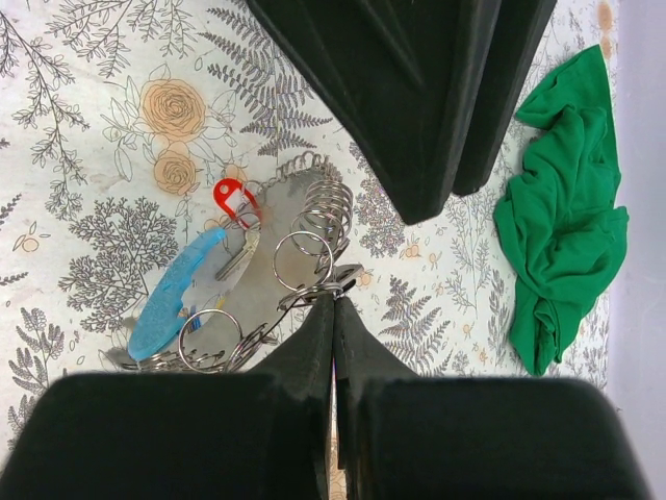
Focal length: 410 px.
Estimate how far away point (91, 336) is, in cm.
23.9
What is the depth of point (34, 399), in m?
0.23
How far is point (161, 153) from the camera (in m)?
0.26
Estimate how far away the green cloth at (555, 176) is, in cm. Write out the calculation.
Actual size ~ 29.6 cm
Edges: (544, 78), (575, 335)
Apparent size = sqrt((575 - 544)**2 + (335 - 78)**2) = 259 px
Depth = focal length * actual size / apparent size = 410 * 29.6 / 259 = 46.9 cm
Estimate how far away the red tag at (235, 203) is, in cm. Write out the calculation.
Actual size ~ 2.2 cm
Edges: (226, 213), (248, 191)
Apparent size = sqrt((248 - 226)**2 + (213 - 191)**2) = 31 px
Depth = focal length * actual size / apparent size = 410 * 2.2 / 31 = 29.1 cm
